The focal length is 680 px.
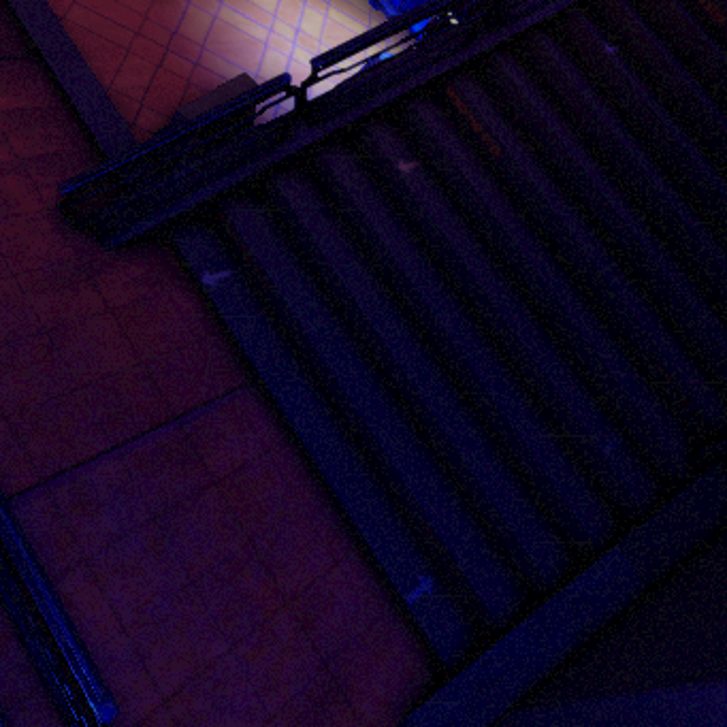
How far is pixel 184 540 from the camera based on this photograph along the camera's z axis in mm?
6821

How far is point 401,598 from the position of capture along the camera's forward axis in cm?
758

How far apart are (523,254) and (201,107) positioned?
4.40m

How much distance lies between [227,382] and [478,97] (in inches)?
199

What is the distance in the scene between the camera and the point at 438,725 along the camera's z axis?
23.3ft

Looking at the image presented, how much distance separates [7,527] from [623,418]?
6.62 metres

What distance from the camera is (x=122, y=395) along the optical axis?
7136mm

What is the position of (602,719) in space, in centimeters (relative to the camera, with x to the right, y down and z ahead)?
(213, 313, 629)

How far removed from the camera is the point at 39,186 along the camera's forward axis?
25.3 ft

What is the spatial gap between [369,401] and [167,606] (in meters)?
3.01

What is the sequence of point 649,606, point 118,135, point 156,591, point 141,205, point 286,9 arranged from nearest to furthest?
point 156,591
point 649,606
point 141,205
point 118,135
point 286,9

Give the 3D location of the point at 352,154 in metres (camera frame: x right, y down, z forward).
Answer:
(-0.13, -2.78, 8.78)

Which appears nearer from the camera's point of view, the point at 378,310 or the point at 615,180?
the point at 378,310

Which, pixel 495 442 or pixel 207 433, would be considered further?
pixel 495 442

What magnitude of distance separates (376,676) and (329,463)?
7.21ft

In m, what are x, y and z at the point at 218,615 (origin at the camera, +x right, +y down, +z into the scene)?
(-1.35, 2.33, 6.69)

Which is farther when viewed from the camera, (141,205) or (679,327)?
(679,327)

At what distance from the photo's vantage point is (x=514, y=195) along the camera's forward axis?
8.86m

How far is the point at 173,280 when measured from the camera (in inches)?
317

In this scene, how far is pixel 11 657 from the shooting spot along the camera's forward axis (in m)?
5.75

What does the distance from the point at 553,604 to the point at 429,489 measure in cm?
176

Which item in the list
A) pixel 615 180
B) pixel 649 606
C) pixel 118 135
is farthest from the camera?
pixel 615 180

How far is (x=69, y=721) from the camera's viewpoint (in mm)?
5638
